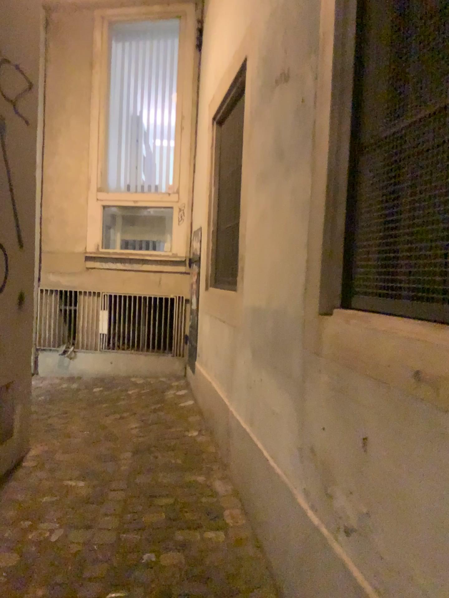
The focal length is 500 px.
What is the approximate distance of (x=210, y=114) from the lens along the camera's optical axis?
334 cm

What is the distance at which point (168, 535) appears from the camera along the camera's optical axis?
2090mm

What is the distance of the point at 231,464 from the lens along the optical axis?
8.50 feet

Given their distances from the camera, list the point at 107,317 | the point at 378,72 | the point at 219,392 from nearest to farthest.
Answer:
the point at 378,72 < the point at 219,392 < the point at 107,317

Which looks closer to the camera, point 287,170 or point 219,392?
point 287,170

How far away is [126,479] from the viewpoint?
8.44ft

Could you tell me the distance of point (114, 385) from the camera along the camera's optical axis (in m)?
4.45

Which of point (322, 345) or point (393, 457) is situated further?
point (322, 345)

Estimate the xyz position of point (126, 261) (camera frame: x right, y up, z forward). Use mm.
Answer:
(-950, 301, 4832)

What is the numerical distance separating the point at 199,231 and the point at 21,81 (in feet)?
6.02

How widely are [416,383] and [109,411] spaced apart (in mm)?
3083

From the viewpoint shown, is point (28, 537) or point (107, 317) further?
point (107, 317)

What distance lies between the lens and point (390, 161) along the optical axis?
1.34 meters

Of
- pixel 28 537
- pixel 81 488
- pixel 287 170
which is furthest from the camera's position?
pixel 81 488

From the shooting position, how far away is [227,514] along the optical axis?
2250mm

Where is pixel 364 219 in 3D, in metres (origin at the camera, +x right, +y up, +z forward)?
(0.43, 0.22, 1.50)

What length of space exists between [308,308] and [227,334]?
1.33 meters

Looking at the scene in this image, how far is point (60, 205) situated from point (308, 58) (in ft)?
12.6

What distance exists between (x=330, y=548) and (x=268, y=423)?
694mm

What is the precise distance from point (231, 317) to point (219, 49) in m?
1.75

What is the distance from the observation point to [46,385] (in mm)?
4441

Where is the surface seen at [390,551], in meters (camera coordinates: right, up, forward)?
(0.36, -0.56, 1.07)

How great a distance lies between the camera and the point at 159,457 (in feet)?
9.36
